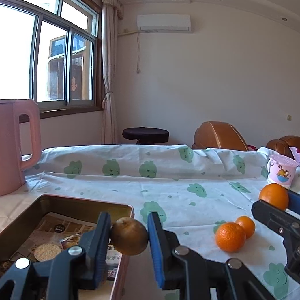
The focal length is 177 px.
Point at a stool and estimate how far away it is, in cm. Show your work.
Location: (145, 135)
Edges: (122, 135), (168, 136)
Apparent size = sqrt((168 - 122)^2 + (136 - 135)^2) = 46 px
True size: about 57.9 cm
Distance = focal length * true size / apparent size = 177 * 57.9 / 46 = 222.8 cm
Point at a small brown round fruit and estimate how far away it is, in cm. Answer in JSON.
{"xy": [129, 236], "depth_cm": 10.6}
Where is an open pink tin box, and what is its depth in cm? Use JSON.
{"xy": [87, 202], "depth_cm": 25.0}
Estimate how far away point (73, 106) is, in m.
1.776
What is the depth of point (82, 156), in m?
0.448
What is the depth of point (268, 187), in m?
0.128
